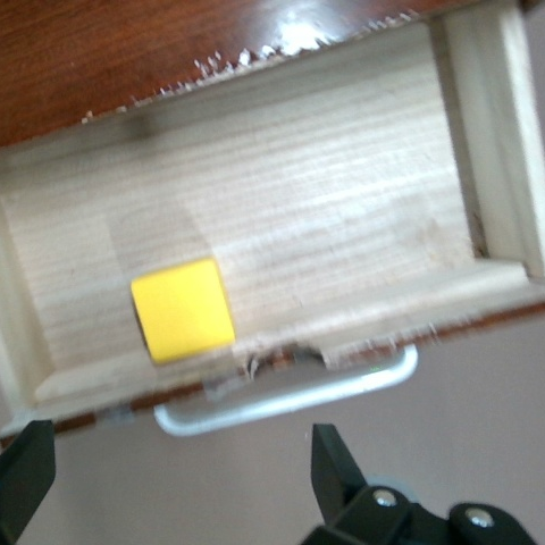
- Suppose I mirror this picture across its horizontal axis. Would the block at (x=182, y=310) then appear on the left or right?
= left
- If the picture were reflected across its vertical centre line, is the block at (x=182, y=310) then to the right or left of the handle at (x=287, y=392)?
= right
